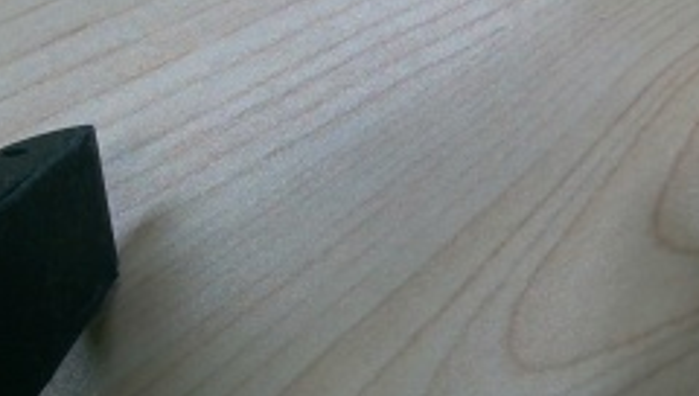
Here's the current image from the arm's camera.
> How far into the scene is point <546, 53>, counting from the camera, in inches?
4.3 in
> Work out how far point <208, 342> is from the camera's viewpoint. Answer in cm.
9.3 cm
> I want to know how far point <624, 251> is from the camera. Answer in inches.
3.8 in
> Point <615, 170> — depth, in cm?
10.1 cm
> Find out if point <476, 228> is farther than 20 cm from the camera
no
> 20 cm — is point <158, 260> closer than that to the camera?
yes
